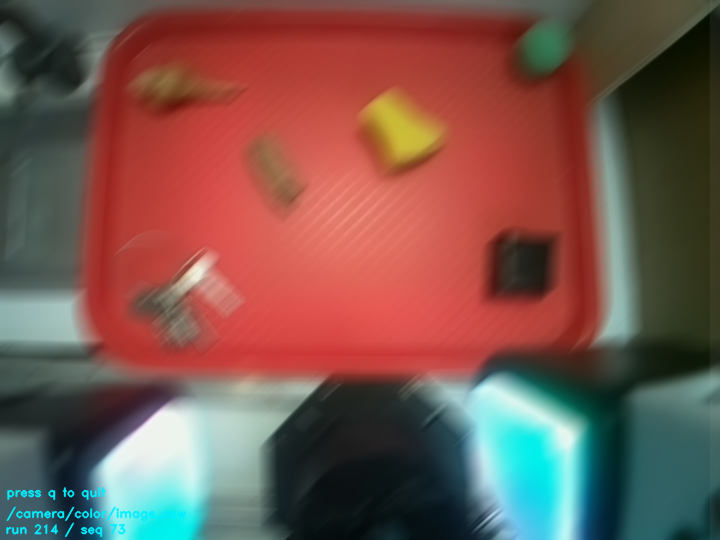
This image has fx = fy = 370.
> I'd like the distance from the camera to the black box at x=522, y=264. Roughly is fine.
I'd estimate 0.28 m.
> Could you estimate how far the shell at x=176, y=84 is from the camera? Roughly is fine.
0.28 m.
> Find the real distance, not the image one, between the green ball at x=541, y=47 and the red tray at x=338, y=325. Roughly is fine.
Around 0.28 m, point to point.
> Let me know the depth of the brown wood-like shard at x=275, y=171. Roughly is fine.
About 0.28 m.
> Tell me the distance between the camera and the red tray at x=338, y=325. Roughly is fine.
It's about 0.29 m away.
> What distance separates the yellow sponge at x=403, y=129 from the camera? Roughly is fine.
I'd say 0.27 m.
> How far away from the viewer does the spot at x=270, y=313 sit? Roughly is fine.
Somewhere near 0.29 m.
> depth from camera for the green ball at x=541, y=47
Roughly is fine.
Close to 0.29 m.
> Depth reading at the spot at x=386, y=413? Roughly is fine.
That's 0.27 m.
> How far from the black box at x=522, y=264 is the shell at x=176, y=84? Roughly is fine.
~0.30 m
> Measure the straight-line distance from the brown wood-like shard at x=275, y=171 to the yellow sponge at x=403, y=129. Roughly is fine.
It's about 0.10 m.
